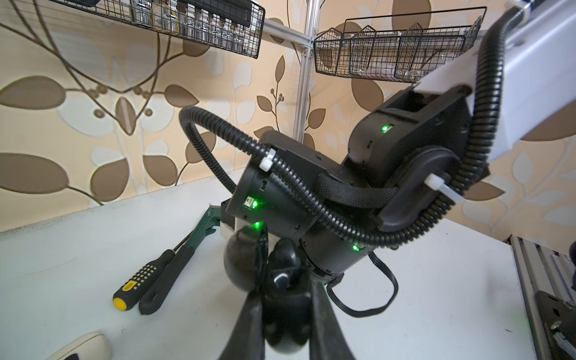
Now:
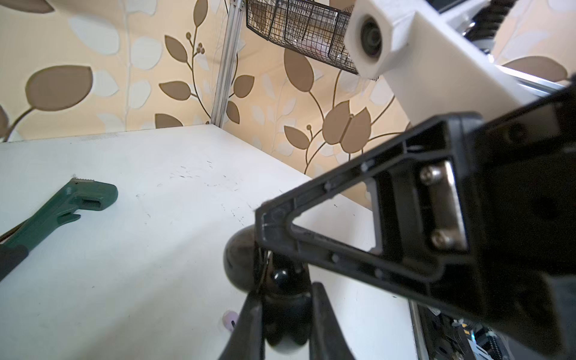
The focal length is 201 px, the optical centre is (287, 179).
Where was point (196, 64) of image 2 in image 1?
[278, 110]
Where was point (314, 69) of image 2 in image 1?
[383, 89]
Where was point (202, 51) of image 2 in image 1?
[282, 99]
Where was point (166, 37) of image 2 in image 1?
[258, 97]
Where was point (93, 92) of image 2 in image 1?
[216, 146]
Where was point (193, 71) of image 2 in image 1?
[276, 116]
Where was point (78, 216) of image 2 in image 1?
[215, 230]
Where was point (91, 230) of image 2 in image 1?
[222, 239]
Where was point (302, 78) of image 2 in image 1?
[371, 100]
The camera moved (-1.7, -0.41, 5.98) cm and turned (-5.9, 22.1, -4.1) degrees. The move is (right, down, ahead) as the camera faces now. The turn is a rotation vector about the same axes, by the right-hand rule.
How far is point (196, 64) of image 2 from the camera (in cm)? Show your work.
Same point in image 1: (278, 110)
Lens distortion: small, but non-square pixels can throw off triangulation
Depth by eye ≈ 62.6 cm
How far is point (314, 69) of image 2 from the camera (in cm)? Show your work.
Same point in image 1: (383, 89)
Lens distortion: small, but non-square pixels can throw off triangulation
Depth by eye ≈ 63.4 cm
